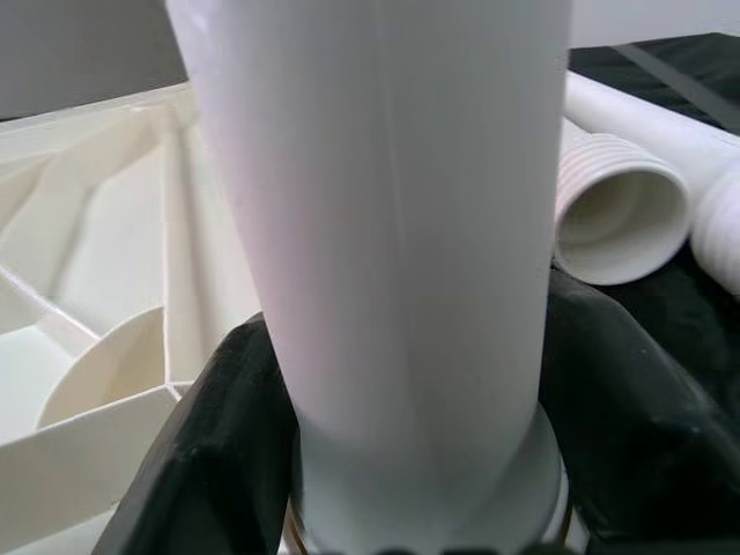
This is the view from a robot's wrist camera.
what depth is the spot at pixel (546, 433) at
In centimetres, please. 6.8 centimetres
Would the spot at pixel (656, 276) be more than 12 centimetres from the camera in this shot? Yes
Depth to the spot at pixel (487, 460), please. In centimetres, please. 6.2 centimetres
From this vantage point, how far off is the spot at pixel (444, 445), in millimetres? 58 millimetres
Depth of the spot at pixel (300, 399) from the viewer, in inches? 2.4 inches
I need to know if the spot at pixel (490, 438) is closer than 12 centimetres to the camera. Yes
